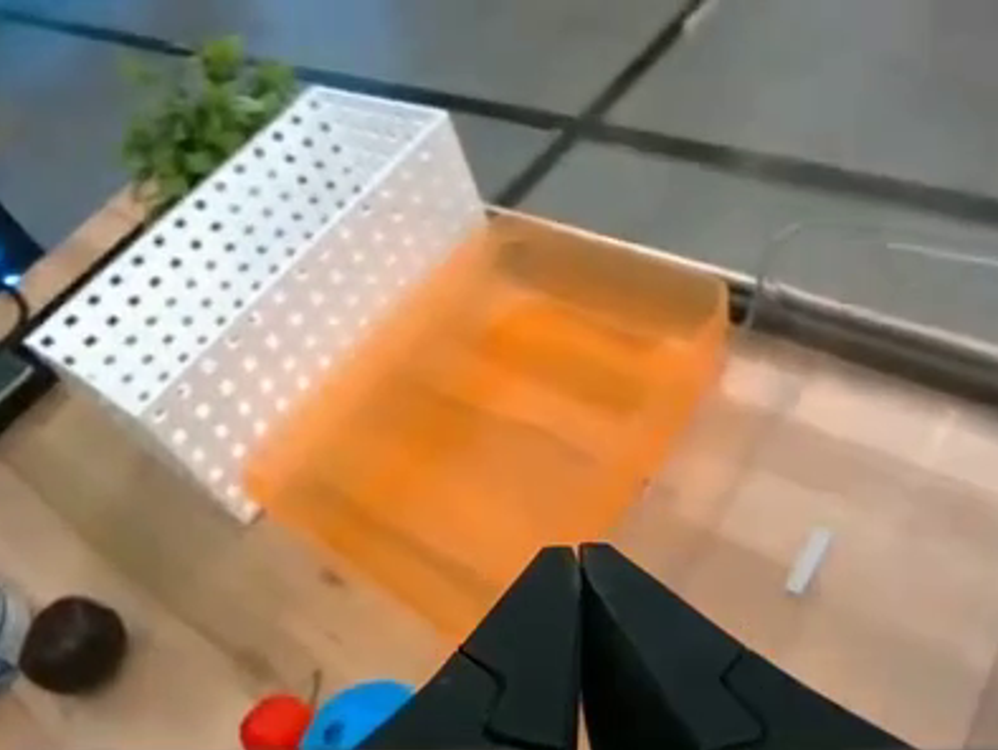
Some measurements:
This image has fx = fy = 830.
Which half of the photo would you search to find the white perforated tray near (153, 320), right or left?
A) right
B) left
B)
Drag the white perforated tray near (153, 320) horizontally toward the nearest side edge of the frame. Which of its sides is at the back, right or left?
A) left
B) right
B)
